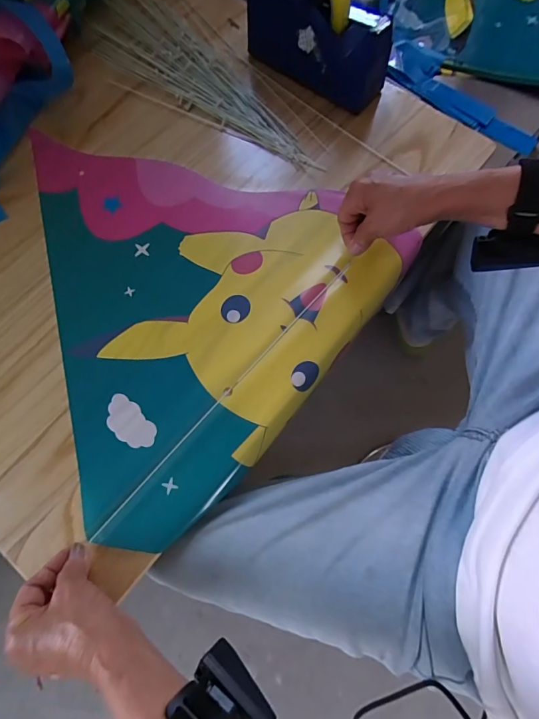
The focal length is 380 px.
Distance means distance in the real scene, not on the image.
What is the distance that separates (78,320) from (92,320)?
1.7 cm

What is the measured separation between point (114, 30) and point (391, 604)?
0.849m

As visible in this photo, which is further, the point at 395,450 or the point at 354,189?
the point at 395,450

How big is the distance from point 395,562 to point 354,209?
361mm

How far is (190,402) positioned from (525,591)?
13.26 inches

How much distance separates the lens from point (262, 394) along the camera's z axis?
0.432 metres

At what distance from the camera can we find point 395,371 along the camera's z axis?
954 mm

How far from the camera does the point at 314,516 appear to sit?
408 mm

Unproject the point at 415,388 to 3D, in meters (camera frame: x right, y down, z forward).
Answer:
(0.368, 0.074, 0.958)

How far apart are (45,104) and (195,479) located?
554mm

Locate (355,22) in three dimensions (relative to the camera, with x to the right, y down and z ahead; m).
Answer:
(0.105, -0.409, 0.467)

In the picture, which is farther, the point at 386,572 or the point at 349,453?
the point at 349,453

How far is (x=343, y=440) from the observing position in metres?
0.988

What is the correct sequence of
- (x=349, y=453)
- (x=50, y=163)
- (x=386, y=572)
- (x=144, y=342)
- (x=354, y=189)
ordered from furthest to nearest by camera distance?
(x=349, y=453) > (x=50, y=163) > (x=144, y=342) > (x=354, y=189) > (x=386, y=572)

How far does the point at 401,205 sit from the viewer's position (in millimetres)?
367

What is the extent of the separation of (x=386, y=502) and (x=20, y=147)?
0.663 meters

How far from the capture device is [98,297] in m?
0.474

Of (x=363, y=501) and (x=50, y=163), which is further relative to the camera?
(x=50, y=163)

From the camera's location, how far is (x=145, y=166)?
515 millimetres

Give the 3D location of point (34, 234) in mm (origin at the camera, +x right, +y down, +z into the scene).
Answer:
(-297, -158, 485)

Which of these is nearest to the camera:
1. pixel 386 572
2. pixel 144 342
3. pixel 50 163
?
pixel 386 572

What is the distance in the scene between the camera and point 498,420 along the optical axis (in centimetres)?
40.9

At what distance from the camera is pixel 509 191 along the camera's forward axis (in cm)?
32.5
